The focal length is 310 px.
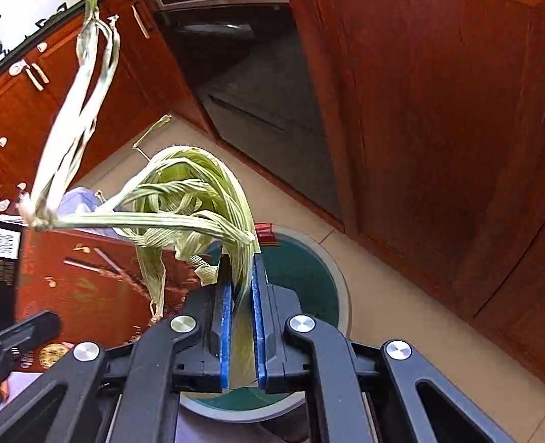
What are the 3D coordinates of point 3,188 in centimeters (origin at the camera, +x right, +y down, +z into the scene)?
(-123.4, -11.2, 103.3)

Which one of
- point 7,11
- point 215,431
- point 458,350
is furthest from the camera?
point 7,11

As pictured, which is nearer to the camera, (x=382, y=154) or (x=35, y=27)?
(x=382, y=154)

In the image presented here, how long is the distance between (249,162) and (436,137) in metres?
0.728

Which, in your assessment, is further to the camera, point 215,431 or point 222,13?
point 222,13

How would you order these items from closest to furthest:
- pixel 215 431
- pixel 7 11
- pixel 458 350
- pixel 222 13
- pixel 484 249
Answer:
pixel 215 431 < pixel 484 249 < pixel 222 13 < pixel 458 350 < pixel 7 11

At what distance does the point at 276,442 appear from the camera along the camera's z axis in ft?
1.593

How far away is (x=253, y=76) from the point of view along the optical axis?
0.562 metres

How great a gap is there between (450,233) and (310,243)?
0.797 feet

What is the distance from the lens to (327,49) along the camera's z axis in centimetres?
35.5

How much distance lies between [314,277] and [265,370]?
325 mm

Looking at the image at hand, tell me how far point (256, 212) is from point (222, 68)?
1.510 feet

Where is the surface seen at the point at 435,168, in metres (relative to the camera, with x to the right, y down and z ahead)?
(0.214, -0.063, 0.362)

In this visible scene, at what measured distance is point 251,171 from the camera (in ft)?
3.519

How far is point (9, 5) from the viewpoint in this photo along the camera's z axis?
0.803 m

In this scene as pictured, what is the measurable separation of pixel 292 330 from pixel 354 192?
53.8cm

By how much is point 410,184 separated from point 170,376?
44.4 centimetres

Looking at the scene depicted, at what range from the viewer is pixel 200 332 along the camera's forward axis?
7.1 cm

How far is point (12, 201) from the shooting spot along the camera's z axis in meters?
1.096

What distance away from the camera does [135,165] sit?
1308 millimetres

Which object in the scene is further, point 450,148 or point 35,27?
point 35,27

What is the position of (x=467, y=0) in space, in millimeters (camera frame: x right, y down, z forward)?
(170, -173, 171)

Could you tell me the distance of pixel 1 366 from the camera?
0.094m
